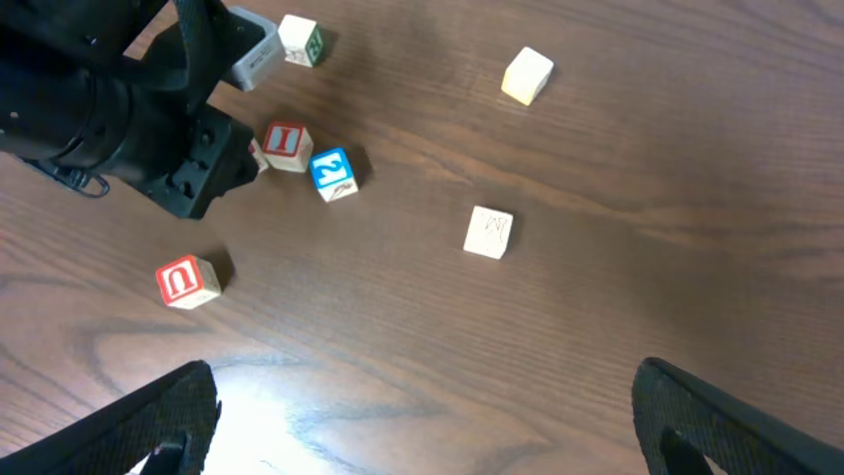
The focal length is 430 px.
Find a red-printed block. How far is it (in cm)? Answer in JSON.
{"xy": [189, 284], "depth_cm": 31.9}
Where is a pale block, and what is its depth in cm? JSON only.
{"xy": [488, 236], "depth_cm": 32.4}
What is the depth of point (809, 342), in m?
0.32
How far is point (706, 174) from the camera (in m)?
0.36
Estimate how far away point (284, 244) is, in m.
0.36
